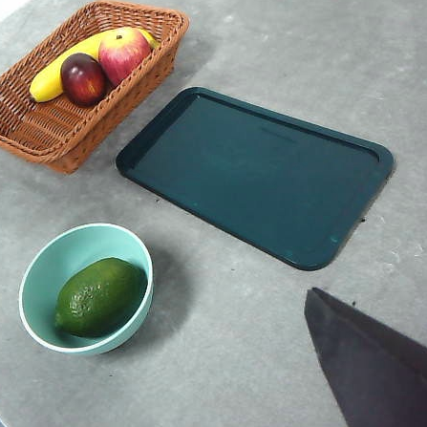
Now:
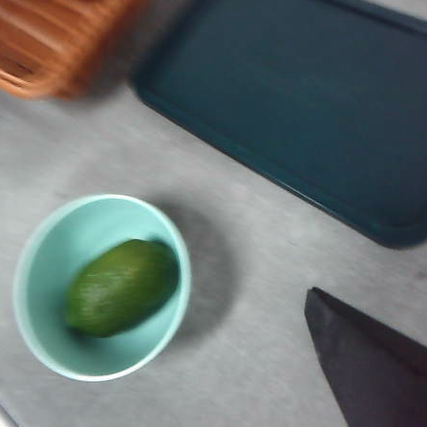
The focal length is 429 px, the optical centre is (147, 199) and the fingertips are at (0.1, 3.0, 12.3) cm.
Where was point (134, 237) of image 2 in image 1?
[113, 256]
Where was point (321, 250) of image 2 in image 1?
[253, 273]
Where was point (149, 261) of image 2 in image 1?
[124, 268]
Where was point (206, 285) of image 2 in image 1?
[167, 301]
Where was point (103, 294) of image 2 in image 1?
[86, 292]
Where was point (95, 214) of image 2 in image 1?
[85, 240]
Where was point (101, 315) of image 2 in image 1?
[83, 309]
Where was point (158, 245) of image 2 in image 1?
[131, 261]
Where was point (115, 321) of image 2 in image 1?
[94, 315]
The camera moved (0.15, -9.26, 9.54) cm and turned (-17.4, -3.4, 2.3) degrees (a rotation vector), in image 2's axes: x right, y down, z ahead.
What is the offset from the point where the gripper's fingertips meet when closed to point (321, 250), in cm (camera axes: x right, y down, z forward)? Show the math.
Same point in image 1: (253, 273)
Lens distortion: small
Corrected for the turn = (253, 273) rotated by (17.4, 3.4, -2.3) degrees = (280, 137)
Shift in y = 137 - 250 = -113 px
Pixels from centre = 137 - 199 = -62 px
Depth = (focal length * move down - pixels from centre * move ahead) / shift = (429 * (-9.26) - (-62) * 9.54) / (-113) = (-3972.54 - (-591.48)) / (-113) = -3381.06 / (-113) = 29.9 cm
Right of the camera = (x - centre x) * depth / focal length = (321 - 147) * 29.9 / 429 = 12.1 cm
Down from the camera = (y - centre y) * depth / focal length = (250 - 199) * 29.9 / 429 = 3.6 cm
From the fingertips = (right, down, depth) - fingertips = (12.1, 3.6, 29.9) - (0.1, 3.0, 12.3) = (12.0, 0.6, 17.6) cm
Is that point where the fingertips would close? no
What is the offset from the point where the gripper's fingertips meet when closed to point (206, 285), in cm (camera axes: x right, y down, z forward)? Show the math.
Same point in image 1: (167, 301)
Lens distortion: small
Corrected for the turn = (167, 301) rotated by (17.4, 3.4, -2.3) degrees = (193, 168)
Shift in y = 168 - 285 = -117 px
Pixels from centre = 168 - 199 = -31 px
Depth = (focal length * move down - pixels from centre * move ahead) / shift = (429 * (-9.26) - (-31) * 9.54) / (-117) = (-3972.54 - (-295.74)) / (-117) = -3676.8 / (-117) = 31.4 cm
Right of the camera = (x - centre x) * depth / focal length = (206 - 147) * 31.4 / 429 = 4.3 cm
Down from the camera = (y - centre y) * depth / focal length = (285 - 199) * 31.4 / 429 = 6.3 cm
From the fingertips = (right, down, depth) - fingertips = (4.3, 6.3, 31.4) - (0.1, 3.0, 12.3) = (4.2, 3.3, 19.1) cm
Is that point where the fingertips would close? no
